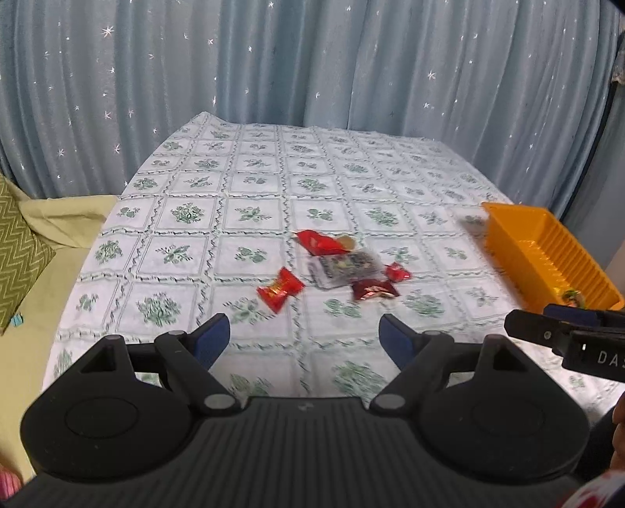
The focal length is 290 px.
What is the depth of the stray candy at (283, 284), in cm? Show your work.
True size ≈ 4.4 cm
Endpoints: (265, 302), (294, 275)
Size in pixels = √((294 - 265)² + (302 - 275)²) = 40 px
Distance from the camera = focal length × true size / size in pixels = 290 × 4.4 / 40 = 31.9 cm
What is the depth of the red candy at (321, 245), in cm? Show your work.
True size ≈ 6.2 cm
Endpoints: (297, 237), (342, 253)
Size in pixels = √((342 - 297)² + (253 - 237)²) = 48 px
Distance from the camera = focal length × true size / size in pixels = 290 × 6.2 / 48 = 37.5 cm
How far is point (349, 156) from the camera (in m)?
0.63
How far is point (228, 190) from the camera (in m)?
0.46
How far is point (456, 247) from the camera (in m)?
0.42
